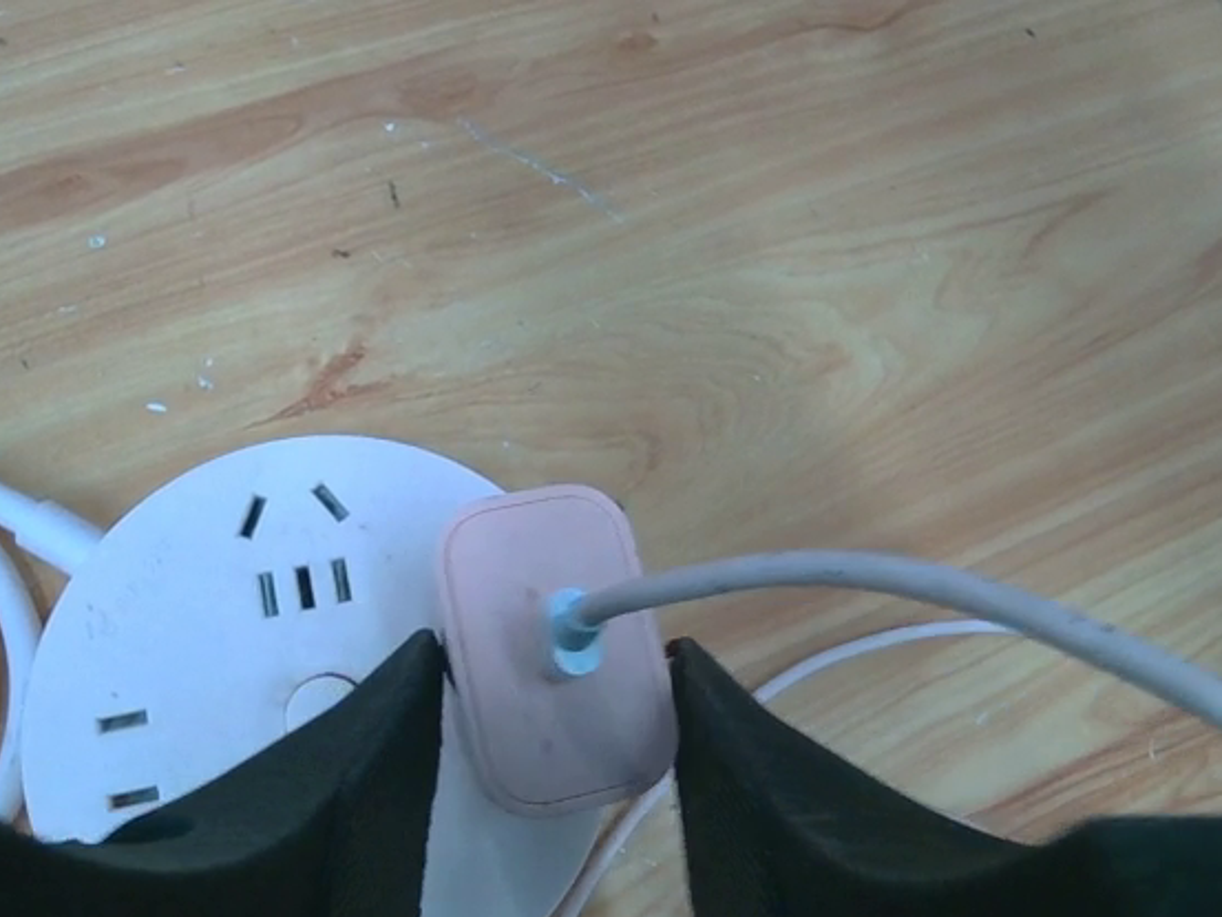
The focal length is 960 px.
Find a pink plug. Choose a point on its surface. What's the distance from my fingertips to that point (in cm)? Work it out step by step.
Where the fingertips would meet: pixel (558, 659), depth ≈ 14.9 cm
Pink plug: pixel (582, 730), depth ≈ 13.1 cm
Forward = object depth - fingertip depth = 13.1 - 14.9 = -1.8 cm
Right of the fingertips ≈ 0.3 cm
Down from the fingertips ≈ 0.7 cm
Straight-line distance = √(forward² + right² + down²) = √((-1.8)² + 0.3² + 0.7²) = 2.0 cm
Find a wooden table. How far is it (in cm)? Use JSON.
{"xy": [980, 244], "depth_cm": 22.7}
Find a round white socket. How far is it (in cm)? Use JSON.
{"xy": [195, 641], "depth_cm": 16.2}
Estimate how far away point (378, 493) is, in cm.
17.0
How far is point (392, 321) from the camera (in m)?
0.208
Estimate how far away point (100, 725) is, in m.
0.157
